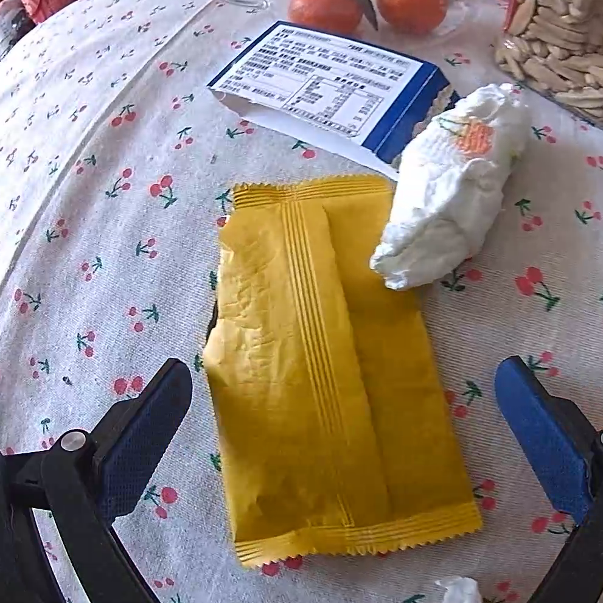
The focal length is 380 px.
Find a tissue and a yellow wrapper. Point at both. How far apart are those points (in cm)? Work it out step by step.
Tissue: at (455, 167), depth ≈ 11.3 cm
Yellow wrapper: at (340, 456), depth ≈ 9.3 cm
Difference across the image ≈ 9.0 cm
Depth difference = 11.3 - 9.3 = 2.0 cm
Total distance = √(difference across the image² + depth difference²) = √(9.0² + 2.0²) = 9.2 cm
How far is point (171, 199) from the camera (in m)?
0.15
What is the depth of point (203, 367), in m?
0.11
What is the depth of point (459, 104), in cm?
12.3
